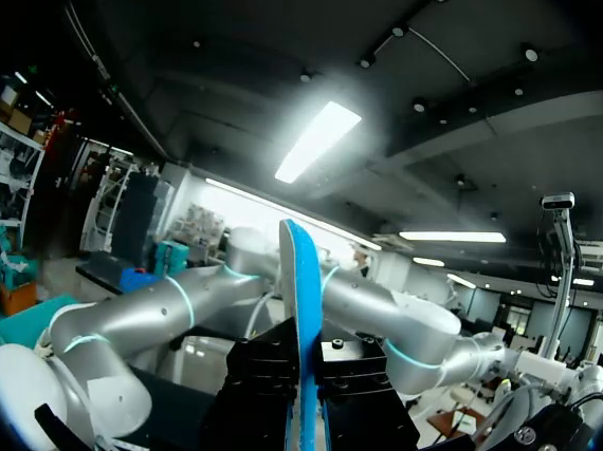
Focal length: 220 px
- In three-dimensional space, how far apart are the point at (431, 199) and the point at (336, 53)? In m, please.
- 2.74 meters
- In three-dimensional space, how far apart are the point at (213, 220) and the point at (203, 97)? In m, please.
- 2.65 meters
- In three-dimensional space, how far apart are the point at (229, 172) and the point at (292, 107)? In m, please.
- 2.57 meters
